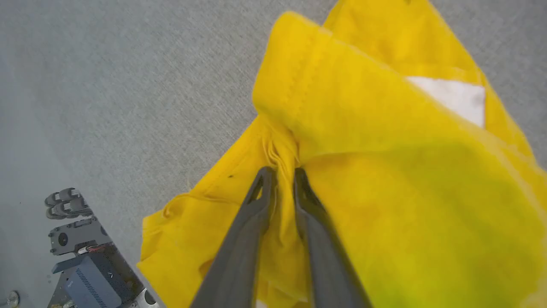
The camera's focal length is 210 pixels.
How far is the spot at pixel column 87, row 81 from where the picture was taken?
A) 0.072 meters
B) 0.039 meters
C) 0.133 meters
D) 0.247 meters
C
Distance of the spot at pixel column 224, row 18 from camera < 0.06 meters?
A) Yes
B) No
B
